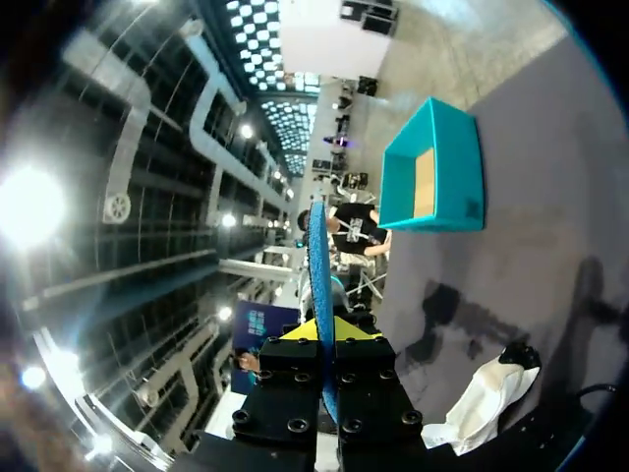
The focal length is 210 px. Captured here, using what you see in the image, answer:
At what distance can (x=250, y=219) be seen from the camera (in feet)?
22.979

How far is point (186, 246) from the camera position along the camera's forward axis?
16.178 ft

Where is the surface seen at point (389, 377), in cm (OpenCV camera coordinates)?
(2.5, 5.4, 6.8)

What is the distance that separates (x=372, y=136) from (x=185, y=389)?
8.598 meters

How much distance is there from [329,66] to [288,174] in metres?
4.191

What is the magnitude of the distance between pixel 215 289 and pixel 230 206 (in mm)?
2950

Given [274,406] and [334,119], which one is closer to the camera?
[274,406]

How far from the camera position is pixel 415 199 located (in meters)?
0.714

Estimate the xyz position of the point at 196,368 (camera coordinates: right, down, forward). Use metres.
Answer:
(-4.183, 4.000, 4.647)

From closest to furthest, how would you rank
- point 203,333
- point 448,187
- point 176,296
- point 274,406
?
point 274,406 → point 448,187 → point 176,296 → point 203,333

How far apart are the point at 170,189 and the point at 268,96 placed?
15.947ft

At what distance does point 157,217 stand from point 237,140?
399.5 centimetres

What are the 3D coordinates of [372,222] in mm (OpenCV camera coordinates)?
(371, -159, 1686)

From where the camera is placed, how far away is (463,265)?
42.2 centimetres

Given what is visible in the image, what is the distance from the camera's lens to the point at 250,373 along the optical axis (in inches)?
63.68

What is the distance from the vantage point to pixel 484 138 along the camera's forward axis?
1.117ft

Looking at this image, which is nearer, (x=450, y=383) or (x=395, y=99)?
(x=450, y=383)

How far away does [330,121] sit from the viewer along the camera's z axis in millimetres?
6403

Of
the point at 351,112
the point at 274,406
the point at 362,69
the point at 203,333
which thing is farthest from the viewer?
the point at 351,112

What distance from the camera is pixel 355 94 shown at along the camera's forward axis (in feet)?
19.513

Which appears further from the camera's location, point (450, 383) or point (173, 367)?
point (173, 367)

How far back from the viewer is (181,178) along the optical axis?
4.266 metres

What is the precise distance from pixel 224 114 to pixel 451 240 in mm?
7120
